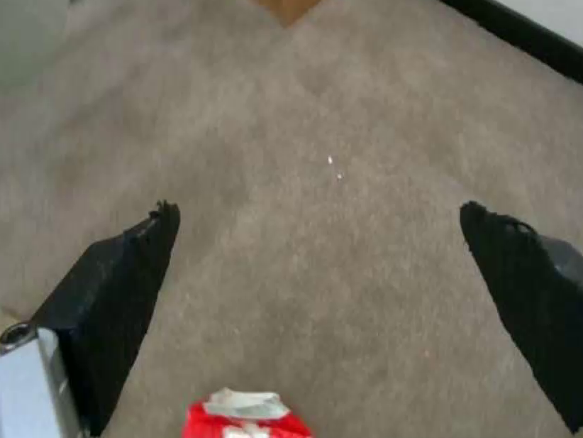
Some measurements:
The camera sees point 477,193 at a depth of 0.574 m.
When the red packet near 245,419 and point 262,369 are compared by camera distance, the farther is point 262,369.
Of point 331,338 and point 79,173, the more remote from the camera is point 79,173.
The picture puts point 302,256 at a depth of 0.527 m.
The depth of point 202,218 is 0.552 m.
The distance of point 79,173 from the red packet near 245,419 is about 0.427 m.
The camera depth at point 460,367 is 0.461 m.
